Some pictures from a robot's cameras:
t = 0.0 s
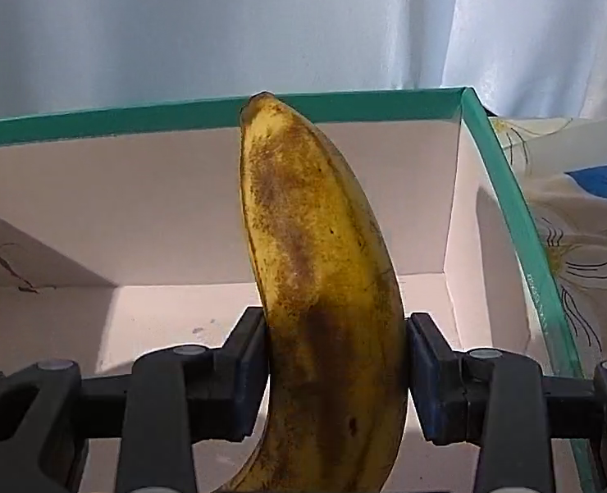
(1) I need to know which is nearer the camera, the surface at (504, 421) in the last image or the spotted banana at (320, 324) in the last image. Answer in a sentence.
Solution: The surface at (504, 421) in the last image is nearer the lens.
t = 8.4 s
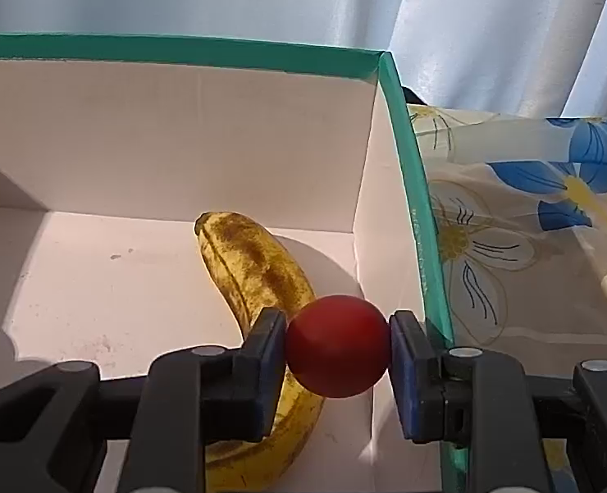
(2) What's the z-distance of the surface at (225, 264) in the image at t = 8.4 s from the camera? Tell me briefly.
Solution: 10.5 inches or so.
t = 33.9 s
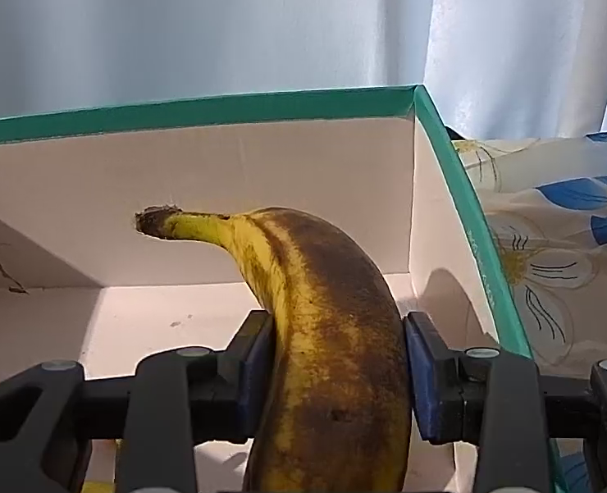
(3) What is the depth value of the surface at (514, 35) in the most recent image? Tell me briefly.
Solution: Close to 15.7 inches.
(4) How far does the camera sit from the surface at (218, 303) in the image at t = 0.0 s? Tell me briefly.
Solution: 11.8 inches, roughly.
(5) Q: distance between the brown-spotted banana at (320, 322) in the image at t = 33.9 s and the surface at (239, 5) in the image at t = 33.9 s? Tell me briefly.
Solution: About 12.3 inches.
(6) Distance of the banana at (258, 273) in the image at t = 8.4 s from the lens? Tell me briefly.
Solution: Around 10.1 inches.
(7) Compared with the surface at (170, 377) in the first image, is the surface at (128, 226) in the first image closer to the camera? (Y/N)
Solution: N
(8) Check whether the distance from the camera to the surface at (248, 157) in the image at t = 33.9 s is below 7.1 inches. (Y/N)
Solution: N
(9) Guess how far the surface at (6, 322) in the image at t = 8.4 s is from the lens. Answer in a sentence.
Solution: Its depth is about 10.5 inches.
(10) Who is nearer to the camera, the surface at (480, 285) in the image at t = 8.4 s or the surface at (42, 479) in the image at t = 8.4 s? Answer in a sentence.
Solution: The surface at (42, 479) in the image at t = 8.4 s is nearer the lens.
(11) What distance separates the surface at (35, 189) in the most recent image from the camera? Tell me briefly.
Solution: 11.3 inches.
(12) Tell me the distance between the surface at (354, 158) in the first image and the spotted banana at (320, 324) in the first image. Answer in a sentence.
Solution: They're about 5.5 inches apart.
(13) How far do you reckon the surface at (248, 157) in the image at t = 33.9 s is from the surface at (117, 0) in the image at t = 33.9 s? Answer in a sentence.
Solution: I get 7.0 inches.
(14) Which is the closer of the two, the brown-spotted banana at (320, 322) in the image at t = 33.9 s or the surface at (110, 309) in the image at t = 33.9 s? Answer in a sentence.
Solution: The brown-spotted banana at (320, 322) in the image at t = 33.9 s is nearer.
